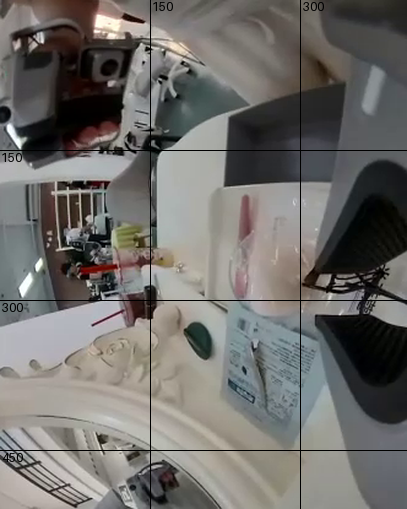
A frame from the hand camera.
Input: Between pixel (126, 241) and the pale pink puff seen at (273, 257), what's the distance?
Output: 287.8 cm or so.
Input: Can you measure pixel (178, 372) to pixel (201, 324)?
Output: Approximately 10.0 cm.
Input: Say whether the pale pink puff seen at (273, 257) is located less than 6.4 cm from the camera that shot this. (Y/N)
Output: N.
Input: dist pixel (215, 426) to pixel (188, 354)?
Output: About 12.9 cm, straight-line.
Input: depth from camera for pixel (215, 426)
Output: I'd estimate 15.9 cm.
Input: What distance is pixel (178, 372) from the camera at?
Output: 25.5 cm.
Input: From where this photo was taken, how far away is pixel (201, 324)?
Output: Estimated at 23.8 cm.
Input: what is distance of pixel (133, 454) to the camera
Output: Around 14.3 cm.
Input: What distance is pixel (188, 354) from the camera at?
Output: The depth is 27.8 cm.
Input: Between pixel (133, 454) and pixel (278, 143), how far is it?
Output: Roughly 43.4 cm in a straight line.
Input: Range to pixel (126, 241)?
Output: I'd estimate 275.1 cm.
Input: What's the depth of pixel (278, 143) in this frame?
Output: Close to 21.6 cm.
